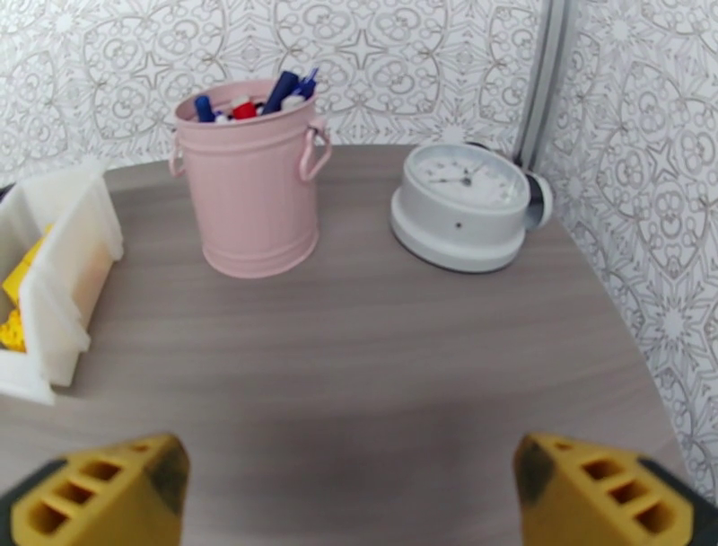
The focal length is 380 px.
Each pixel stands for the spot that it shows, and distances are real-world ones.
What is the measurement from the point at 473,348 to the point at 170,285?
0.696 feet

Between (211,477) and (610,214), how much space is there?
418 mm

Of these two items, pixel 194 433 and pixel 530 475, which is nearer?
pixel 530 475

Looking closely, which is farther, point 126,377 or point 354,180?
point 354,180

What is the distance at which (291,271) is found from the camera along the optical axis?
0.865 feet

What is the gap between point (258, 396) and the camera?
0.637 feet

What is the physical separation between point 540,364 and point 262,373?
6.75 inches

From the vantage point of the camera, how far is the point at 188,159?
20.2cm

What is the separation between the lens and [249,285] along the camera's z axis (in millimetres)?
253

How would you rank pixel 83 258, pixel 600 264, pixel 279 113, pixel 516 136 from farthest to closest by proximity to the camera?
pixel 516 136 → pixel 600 264 → pixel 83 258 → pixel 279 113

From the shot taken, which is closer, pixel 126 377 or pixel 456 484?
pixel 456 484

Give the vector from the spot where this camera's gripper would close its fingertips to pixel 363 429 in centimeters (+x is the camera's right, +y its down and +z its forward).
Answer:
(0.2, 3.0, 9.4)

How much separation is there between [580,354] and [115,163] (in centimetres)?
54.8

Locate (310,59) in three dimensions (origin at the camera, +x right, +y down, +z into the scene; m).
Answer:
(-0.050, -0.239, 0.361)

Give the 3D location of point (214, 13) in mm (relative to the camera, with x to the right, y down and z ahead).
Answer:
(-152, -281, 302)

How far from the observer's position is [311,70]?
371 millimetres

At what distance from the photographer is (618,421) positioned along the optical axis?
0.179 m

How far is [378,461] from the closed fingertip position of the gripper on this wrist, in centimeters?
9.3

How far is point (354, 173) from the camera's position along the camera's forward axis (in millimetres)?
364

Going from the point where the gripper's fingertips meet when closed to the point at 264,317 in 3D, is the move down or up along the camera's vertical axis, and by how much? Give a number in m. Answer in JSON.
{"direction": "up", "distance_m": 0.023}

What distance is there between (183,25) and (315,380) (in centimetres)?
38.5

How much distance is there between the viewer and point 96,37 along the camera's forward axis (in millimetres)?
278

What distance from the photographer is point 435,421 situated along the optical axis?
0.615ft

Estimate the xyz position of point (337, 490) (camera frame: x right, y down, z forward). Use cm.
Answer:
(-0.8, 10.3, 15.9)

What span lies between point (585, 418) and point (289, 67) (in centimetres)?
42.5

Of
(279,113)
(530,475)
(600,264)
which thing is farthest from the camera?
(600,264)

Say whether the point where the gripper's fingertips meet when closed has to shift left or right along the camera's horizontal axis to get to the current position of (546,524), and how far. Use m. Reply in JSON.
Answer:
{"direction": "right", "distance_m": 0.046}
